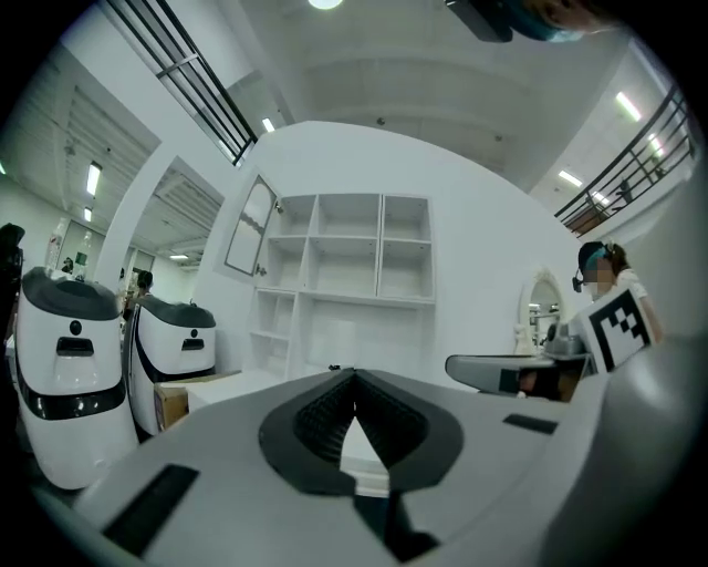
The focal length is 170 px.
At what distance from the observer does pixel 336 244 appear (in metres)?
0.921

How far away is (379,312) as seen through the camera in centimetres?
96.2

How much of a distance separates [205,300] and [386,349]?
62.37 inches

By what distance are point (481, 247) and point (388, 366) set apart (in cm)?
99.9

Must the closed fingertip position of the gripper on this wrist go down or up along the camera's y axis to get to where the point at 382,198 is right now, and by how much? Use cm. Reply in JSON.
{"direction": "up", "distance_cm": 54.1}

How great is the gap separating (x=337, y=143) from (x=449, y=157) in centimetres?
109.9

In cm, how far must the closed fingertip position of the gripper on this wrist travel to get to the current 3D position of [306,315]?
87.8

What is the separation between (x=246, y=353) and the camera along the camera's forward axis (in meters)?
0.778

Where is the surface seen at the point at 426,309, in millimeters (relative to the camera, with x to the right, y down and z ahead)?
(384, 125, 833)

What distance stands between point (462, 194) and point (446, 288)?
2.633 feet

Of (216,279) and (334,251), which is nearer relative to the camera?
(334,251)

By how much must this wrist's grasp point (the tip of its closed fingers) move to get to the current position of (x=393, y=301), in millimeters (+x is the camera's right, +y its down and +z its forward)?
(180, 23, 665)

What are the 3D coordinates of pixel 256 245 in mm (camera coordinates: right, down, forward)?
(-533, -222, 822)

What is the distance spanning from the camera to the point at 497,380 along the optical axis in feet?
0.294

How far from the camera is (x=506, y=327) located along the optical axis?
832mm

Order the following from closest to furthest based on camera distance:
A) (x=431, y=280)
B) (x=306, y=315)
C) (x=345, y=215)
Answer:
(x=431, y=280)
(x=306, y=315)
(x=345, y=215)

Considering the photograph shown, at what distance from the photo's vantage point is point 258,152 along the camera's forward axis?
160.1cm

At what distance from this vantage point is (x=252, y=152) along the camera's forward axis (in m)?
1.631

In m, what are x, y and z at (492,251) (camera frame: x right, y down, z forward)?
(0.970, -0.237, 0.952)

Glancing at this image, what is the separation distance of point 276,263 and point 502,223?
5.512 feet

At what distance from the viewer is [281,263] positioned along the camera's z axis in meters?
1.073

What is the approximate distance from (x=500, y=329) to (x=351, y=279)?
3.330 ft

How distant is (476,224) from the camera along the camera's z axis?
39.82 inches

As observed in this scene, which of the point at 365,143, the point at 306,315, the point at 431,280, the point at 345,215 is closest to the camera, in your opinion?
the point at 431,280

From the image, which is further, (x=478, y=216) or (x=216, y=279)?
(x=216, y=279)

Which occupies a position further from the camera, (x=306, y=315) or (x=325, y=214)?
(x=325, y=214)

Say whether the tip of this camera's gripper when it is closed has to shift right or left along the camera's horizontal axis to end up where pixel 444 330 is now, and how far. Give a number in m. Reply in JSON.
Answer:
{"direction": "right", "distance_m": 0.528}
